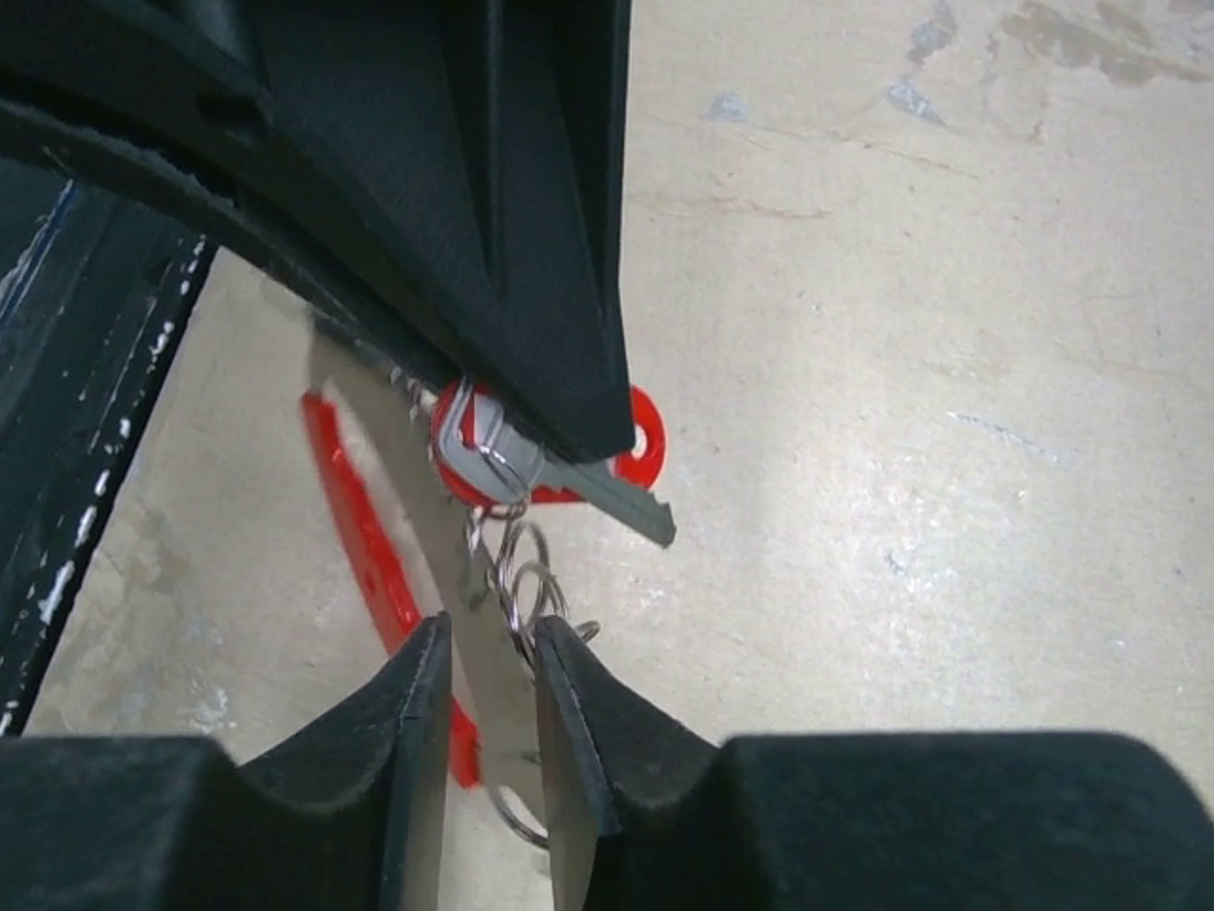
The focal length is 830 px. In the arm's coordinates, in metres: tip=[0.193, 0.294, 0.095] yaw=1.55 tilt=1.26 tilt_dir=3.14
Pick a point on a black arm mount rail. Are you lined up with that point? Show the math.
Black arm mount rail: pixel (380, 137)
Where the gripper would land if it went straight down: (513, 695)
Offset right in the image ~ -0.012 m
Offset up in the image ~ 0.049 m
Image right, in the arm's axes = (cos(yaw), sin(yaw)) = (cos(1.55), sin(1.55)) = (0.021, 1.000)
Image up, in the arm's axes = (-sin(yaw), cos(yaw)) = (-1.000, 0.021)
Move = offset right * image right + offset up * image up = -0.012 * (0.021, 1.000) + 0.049 * (-1.000, 0.021) = (-0.049, -0.011) m
New position = tip + move = (0.193, 0.294) + (-0.049, -0.011) = (0.144, 0.283) m
Distance to move = sqrt((-0.049)**2 + (-0.011)**2) = 0.050 m
Lined up (within 0.02 m)? 0.050 >= 0.02, so no
